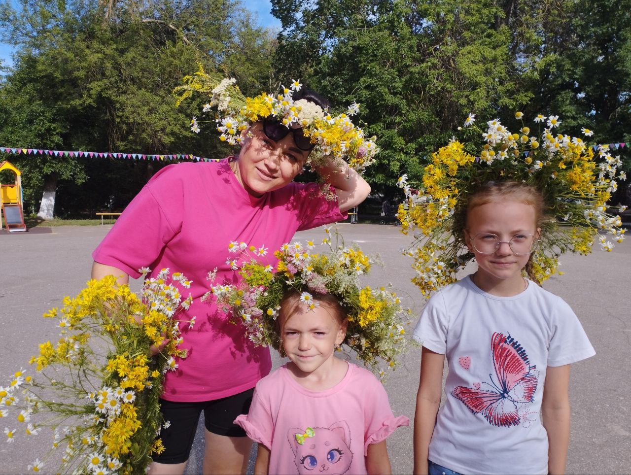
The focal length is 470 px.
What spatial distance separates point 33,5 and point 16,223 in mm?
10656

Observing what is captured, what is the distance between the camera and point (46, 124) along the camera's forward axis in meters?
21.0

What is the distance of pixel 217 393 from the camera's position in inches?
78.7

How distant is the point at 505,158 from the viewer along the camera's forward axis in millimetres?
1881

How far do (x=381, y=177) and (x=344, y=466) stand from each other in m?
18.0

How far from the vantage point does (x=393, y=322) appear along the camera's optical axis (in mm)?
1857

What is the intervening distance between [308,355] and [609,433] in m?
2.70

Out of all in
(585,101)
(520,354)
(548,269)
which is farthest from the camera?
(585,101)

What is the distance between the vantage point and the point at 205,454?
2.10 m

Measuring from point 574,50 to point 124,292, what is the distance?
2195cm

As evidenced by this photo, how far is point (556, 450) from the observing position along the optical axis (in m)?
1.70

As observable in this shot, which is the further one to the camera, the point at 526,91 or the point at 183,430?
the point at 526,91

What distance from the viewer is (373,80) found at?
18.6 m

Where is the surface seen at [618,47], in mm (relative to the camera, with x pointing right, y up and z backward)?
(10972, 6872, -17141)

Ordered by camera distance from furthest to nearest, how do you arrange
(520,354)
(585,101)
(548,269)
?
(585,101), (548,269), (520,354)

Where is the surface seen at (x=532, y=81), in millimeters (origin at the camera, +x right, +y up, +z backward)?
(9720, 7022, -21266)

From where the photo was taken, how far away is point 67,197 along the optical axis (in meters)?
26.6

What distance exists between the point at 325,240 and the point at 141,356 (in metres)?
0.80

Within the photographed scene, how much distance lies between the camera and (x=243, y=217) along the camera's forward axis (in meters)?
1.99

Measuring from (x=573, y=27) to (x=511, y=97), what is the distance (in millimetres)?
3681

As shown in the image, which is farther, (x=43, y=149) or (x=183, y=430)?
(x=43, y=149)

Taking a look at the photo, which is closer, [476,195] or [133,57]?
[476,195]

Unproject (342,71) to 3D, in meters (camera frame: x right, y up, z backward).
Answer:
(1.18, 7.20, -20.52)
